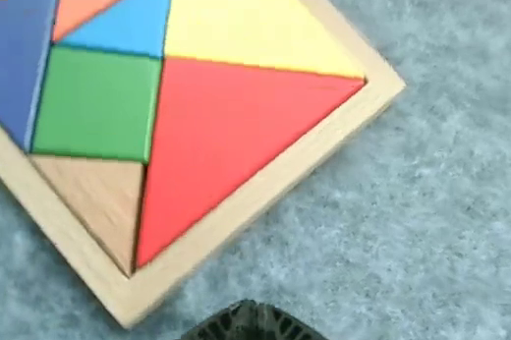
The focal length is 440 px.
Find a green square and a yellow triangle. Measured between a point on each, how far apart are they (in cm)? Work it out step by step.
Green square: pixel (99, 95), depth ~ 14.1 cm
Yellow triangle: pixel (262, 29), depth ~ 15.2 cm
Offset across the image ~ 5.7 cm
Depth offset = 15.2 - 14.1 = 1.1 cm
Straight-line distance = sqrt(offset across the image**2 + depth offset**2) = sqrt(5.7**2 + 1.1**2) = 5.8 cm
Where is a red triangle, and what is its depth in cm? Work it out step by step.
Pixel: (228, 118)
Opposite edges: (163, 66), (252, 174)
Span in the image = sqrt((252 - 163)**2 + (174 - 66)**2) = 140 px
Real span ~ 4.6 cm
Depth = focal length * real span / span in the image = 440 * 4.6 / 140 = 14.5 cm
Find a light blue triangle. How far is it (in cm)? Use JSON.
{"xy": [132, 27], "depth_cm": 14.7}
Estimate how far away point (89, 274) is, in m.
0.13
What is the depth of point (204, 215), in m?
0.14
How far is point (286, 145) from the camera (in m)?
0.14
